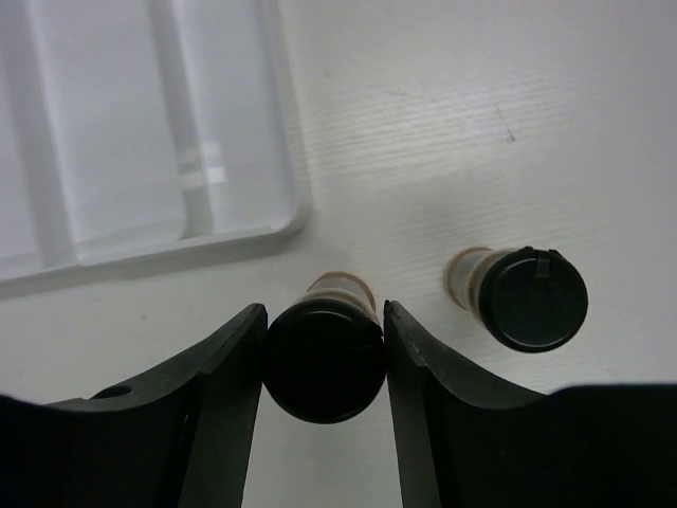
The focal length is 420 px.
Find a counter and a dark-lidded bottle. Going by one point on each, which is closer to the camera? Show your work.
Counter: at (477, 127), depth ≈ 25.9 cm
Dark-lidded bottle: at (323, 365), depth ≈ 12.2 cm
Depths: 12.2 < 25.9
Closer: dark-lidded bottle
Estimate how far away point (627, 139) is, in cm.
25.1
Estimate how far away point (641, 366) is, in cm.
25.4
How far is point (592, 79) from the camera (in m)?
0.252
